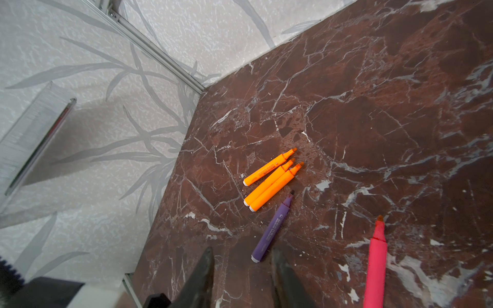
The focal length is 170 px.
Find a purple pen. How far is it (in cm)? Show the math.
Pixel: (278, 218)
Opposite edges: (253, 261), (294, 191)
Apparent span = sqrt((294 - 253)**2 + (261 - 191)**2) = 81 px
Physical span ~ 12.2 cm
Distance = focal length * physical span / apparent span = 170 * 12.2 / 81 = 25.6 cm
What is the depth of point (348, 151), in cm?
25.4
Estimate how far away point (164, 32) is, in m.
0.60
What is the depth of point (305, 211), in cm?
26.2
